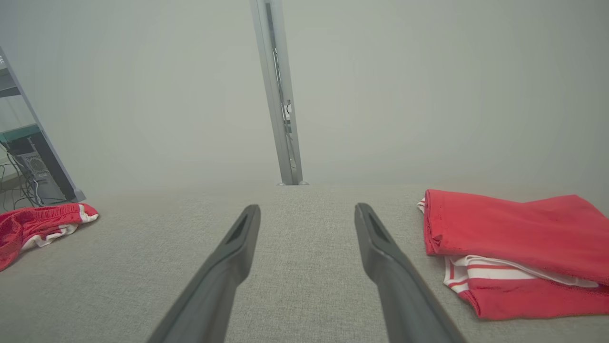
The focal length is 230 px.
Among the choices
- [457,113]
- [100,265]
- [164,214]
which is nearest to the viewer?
[100,265]

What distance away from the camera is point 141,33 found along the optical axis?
657 mm

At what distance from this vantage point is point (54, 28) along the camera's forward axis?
69.4 centimetres

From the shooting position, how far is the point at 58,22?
2.241 feet

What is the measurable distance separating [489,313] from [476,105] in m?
0.574

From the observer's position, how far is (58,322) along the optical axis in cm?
22.9

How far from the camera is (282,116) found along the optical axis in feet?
2.311

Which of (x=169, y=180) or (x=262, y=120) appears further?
(x=169, y=180)

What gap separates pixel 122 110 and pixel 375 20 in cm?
83.7

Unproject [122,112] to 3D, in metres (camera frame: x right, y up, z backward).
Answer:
(-0.625, 0.269, -0.789)

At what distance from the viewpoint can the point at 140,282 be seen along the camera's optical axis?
10.43 inches

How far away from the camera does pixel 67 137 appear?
2.917 feet

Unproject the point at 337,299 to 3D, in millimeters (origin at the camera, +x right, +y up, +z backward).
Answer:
(31, -102, -217)

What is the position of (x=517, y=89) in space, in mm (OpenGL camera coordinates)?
(513, 241, -536)

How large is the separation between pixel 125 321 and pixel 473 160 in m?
0.792

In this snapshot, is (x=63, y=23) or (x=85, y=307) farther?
(x=63, y=23)

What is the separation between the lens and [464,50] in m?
0.528

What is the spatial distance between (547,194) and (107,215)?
773mm

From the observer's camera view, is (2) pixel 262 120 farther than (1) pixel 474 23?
Yes

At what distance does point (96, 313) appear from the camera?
0.235 metres

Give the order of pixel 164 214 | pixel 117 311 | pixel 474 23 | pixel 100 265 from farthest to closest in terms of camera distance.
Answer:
pixel 474 23, pixel 164 214, pixel 100 265, pixel 117 311

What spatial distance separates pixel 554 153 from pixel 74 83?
1.485 metres

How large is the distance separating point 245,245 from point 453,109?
0.688 meters
